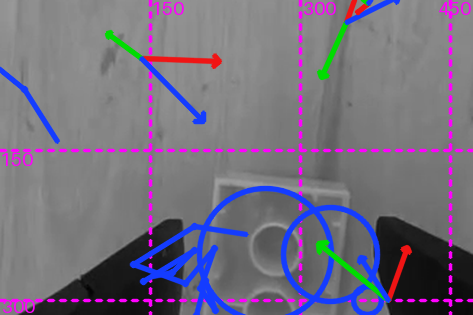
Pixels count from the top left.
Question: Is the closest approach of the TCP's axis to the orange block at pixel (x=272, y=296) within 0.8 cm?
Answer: No.

